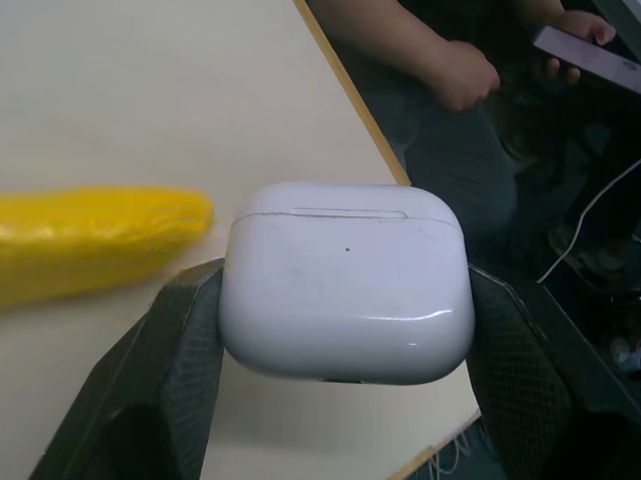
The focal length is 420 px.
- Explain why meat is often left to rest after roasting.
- Resting lets the juices settle back through the meat so fewer run out when it is cut.
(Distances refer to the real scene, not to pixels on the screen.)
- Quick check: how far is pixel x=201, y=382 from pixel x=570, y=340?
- 2.4in
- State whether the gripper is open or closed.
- Closed around an object
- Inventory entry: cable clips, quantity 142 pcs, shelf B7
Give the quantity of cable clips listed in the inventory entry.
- The entry lists 142 pcs of cable clips.
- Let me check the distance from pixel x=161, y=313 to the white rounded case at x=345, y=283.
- 1.3in
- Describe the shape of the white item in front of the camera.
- It is a rectangular block with strongly rounded corners and edges.
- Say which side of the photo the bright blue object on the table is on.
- The bright object on the table is yellow, not blue, and it is on the left side.
